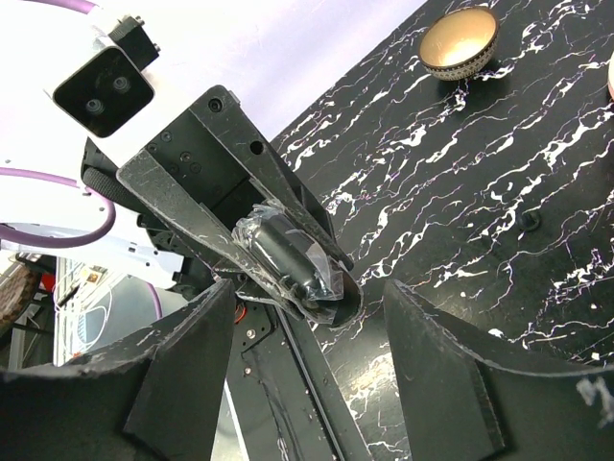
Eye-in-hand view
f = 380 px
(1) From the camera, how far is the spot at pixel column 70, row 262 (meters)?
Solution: 1.026 m.
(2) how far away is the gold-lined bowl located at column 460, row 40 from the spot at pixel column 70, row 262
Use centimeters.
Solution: 106.7 cm.
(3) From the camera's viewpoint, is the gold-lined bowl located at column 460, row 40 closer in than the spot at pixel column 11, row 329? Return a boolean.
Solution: True
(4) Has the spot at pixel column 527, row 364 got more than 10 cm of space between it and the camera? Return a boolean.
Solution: False
